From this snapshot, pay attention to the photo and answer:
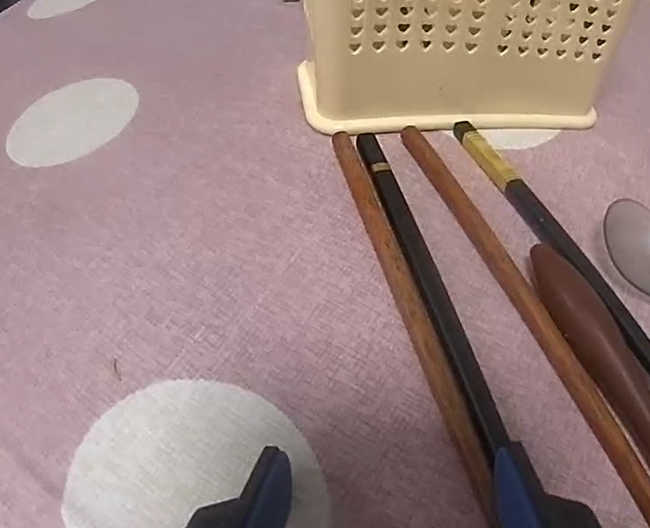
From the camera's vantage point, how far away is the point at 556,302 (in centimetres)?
14.7

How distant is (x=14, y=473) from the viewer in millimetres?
123

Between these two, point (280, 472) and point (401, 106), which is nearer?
point (280, 472)

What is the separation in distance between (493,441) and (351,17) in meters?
0.143

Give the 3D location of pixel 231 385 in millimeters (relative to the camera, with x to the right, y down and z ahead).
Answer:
(-25, 32, 141)

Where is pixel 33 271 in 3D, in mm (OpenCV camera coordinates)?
(-102, 0, 169)

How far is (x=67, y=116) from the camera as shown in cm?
23.0

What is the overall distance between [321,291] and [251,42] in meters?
0.170

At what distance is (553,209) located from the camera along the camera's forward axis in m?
0.184

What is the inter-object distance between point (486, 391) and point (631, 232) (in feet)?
0.277

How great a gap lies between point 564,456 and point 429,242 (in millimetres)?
80

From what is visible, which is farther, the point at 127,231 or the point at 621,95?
the point at 621,95

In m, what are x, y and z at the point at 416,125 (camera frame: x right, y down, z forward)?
(0.036, -0.056, 0.211)

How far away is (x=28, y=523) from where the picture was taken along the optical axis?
0.114 m

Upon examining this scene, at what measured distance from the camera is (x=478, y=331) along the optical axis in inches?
5.93

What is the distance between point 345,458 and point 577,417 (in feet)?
0.211

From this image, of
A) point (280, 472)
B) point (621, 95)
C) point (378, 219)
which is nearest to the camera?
point (280, 472)

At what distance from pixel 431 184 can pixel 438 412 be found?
0.293 ft

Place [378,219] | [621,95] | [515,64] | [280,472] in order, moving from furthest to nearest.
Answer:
[621,95], [515,64], [378,219], [280,472]

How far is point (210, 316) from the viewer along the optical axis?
15.5 centimetres

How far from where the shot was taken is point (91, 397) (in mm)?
138

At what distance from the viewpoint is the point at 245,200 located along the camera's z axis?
0.187 metres

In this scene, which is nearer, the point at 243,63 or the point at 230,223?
the point at 230,223
